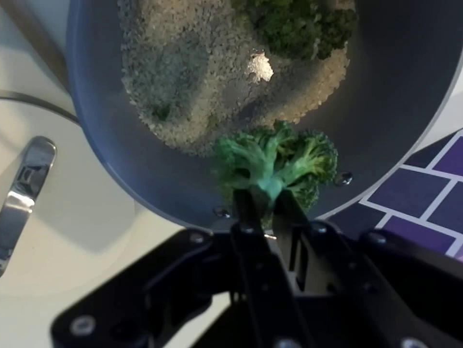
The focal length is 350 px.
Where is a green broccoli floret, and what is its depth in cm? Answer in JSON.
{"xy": [271, 164], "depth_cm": 17.1}
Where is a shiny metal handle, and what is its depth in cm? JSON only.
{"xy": [15, 213], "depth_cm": 29.5}
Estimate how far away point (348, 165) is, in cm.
24.6
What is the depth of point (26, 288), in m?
0.35
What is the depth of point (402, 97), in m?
0.23
